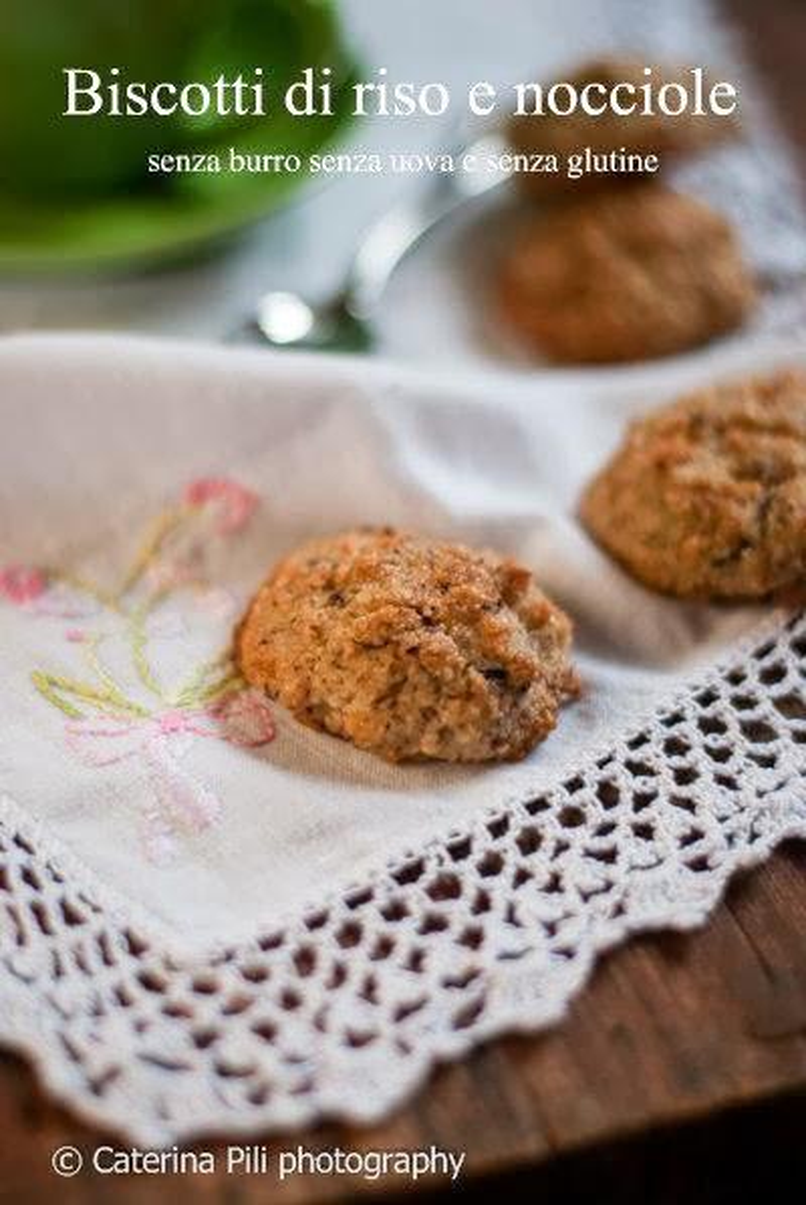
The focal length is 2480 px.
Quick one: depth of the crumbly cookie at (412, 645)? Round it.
Approximately 0.39 metres.
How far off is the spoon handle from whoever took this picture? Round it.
Its depth is about 0.51 metres.
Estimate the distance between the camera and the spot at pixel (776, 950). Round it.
Roughly 0.37 metres from the viewpoint.
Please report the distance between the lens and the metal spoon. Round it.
Looks like 0.51 metres.
